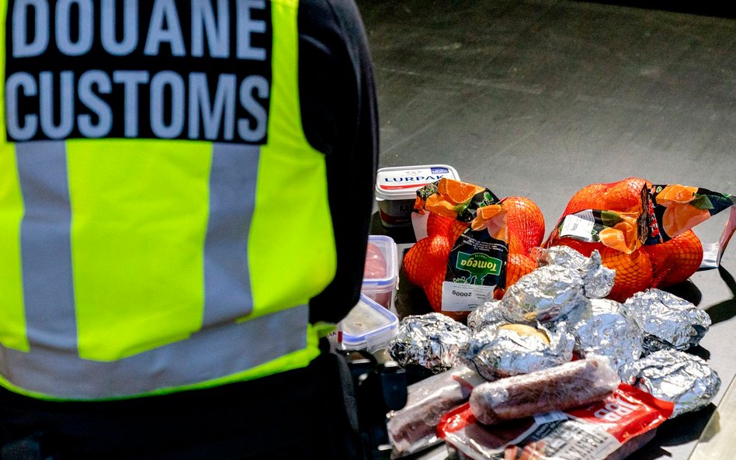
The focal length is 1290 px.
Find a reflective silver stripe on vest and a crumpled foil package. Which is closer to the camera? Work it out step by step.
Reflective silver stripe on vest: pixel (46, 244), depth ≈ 128.8 cm
Crumpled foil package: pixel (518, 349), depth ≈ 174.1 cm
Compare the depths: 128.8 < 174.1
Answer: reflective silver stripe on vest
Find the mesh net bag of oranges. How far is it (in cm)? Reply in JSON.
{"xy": [470, 245], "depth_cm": 192.9}
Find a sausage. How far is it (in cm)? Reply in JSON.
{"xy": [544, 391], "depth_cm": 169.7}
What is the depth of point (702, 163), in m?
2.45
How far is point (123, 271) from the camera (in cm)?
129.4
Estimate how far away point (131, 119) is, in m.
1.28
